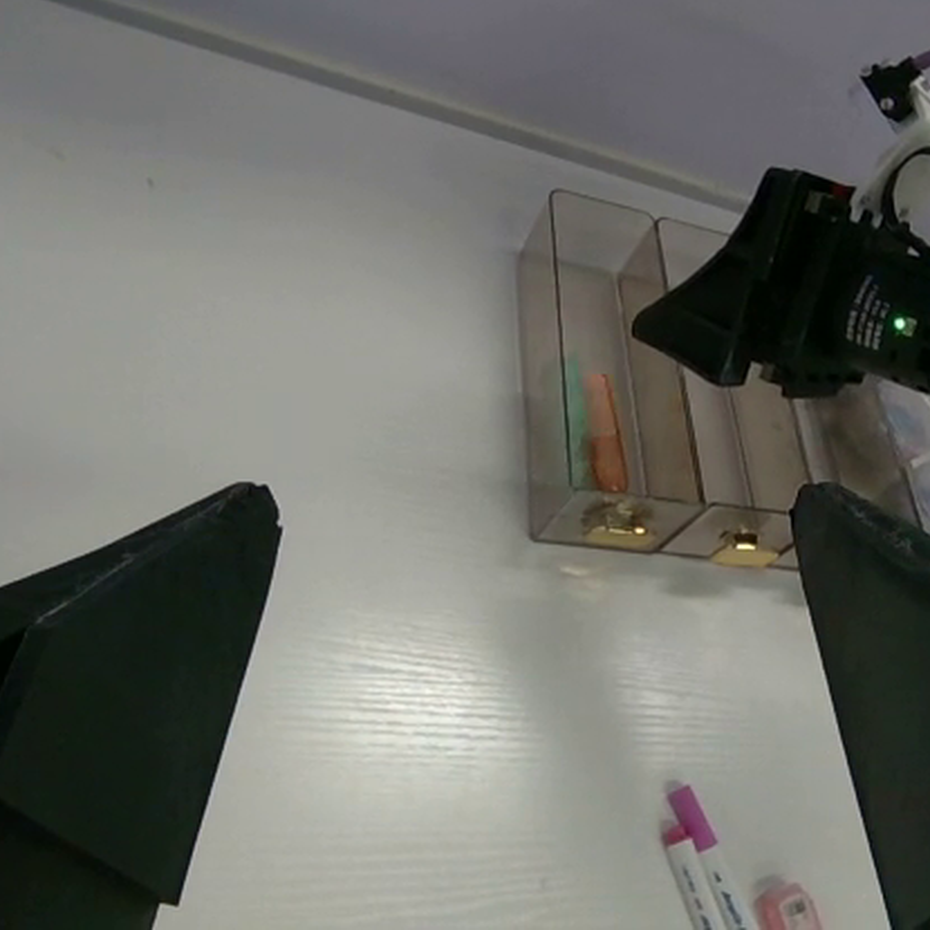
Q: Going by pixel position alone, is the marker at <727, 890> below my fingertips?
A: yes
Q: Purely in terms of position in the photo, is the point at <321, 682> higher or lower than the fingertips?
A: lower
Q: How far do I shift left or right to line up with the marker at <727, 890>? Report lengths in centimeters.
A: right by 8.4 cm
